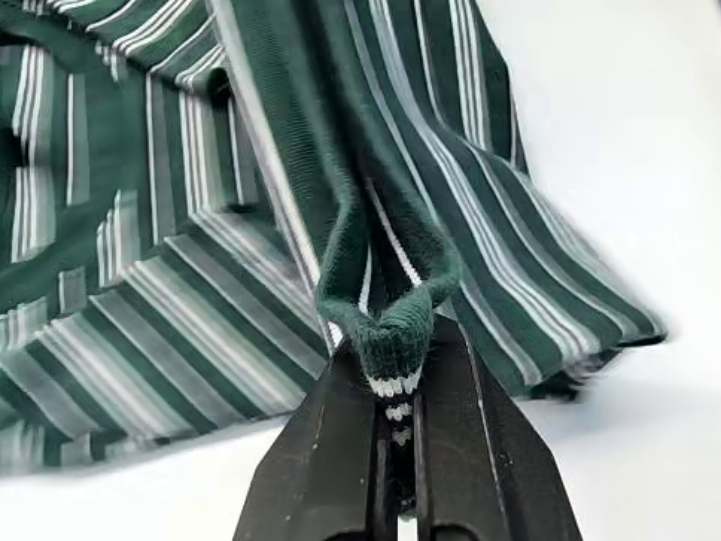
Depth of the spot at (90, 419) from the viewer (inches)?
7.5
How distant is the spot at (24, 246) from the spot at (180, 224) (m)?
0.070
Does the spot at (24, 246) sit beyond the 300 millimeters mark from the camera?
Nope.
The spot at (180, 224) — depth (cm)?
23.0
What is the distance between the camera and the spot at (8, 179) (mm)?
249
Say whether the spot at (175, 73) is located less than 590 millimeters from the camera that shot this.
Yep.
